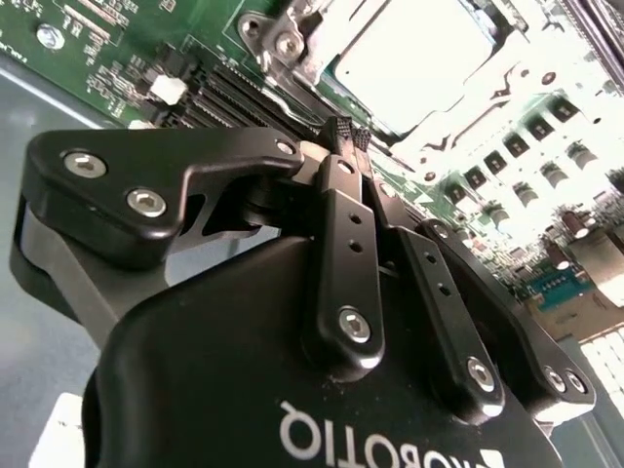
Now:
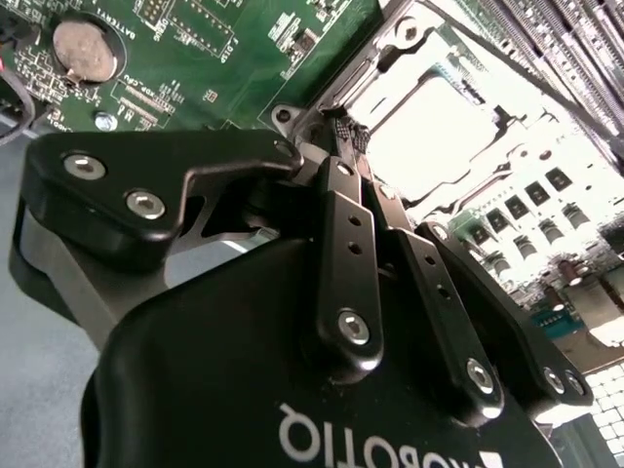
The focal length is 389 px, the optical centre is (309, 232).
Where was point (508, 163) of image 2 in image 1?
[507, 87]
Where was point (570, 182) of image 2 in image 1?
[577, 111]
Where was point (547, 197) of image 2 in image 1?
[551, 130]
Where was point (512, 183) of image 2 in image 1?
[511, 115]
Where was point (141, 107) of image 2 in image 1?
[90, 19]
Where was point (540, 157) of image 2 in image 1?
[543, 81]
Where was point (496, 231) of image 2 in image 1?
[494, 174]
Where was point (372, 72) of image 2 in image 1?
out of view
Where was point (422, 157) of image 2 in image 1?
[410, 77]
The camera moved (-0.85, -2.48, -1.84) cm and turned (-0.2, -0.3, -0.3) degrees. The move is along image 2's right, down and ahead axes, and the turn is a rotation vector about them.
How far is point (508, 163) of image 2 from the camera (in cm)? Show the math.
In image 1: (507, 87)
Lens distortion: small
Corrected for the turn = (507, 87) rotated by (0.2, 0.3, 0.3) degrees = (511, 86)
Disparity in y = 86 - 163 = -77 px
Pixels from centre = 86 - 232 = -146 px
Depth = (focal length × move down - pixels from centre × move ahead) / disparity = (389 × (-2.48) - (-146) × (-1.84)) / (-77) = (-964.72 - 268.64) / (-77) = -1233.36 / (-77) = 16.0 cm
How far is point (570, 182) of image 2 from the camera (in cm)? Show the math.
In image 1: (577, 111)
Lens distortion: small
Corrected for the turn = (577, 111) rotated by (0.2, 0.3, 0.3) degrees = (581, 110)
Disparity in y = 110 - 182 = -72 px
Pixels from centre = 110 - 232 = -122 px
Depth = (focal length × move down - pixels from centre × move ahead) / disparity = (389 × (-2.48) - (-122) × (-1.84)) / (-72) = (-964.72 - 224.48) / (-72) = -1189.2 / (-72) = 16.5 cm
